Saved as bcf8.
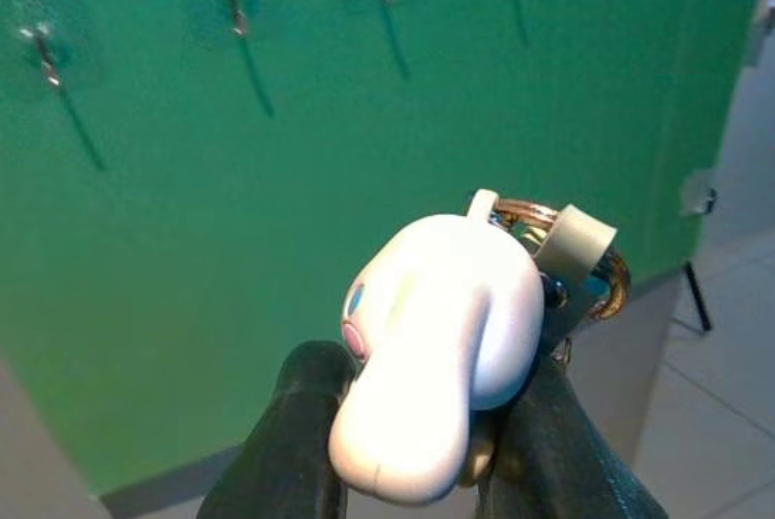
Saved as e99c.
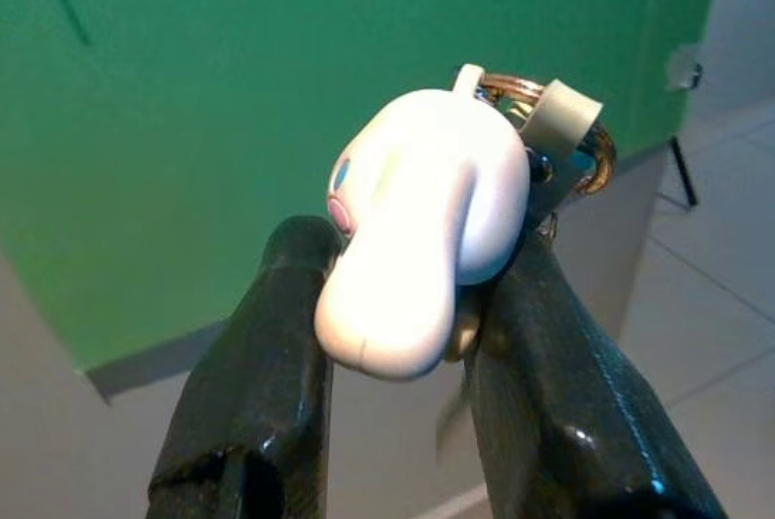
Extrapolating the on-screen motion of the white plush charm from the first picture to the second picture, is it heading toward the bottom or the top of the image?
The top
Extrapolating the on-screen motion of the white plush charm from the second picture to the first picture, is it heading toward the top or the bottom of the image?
The bottom
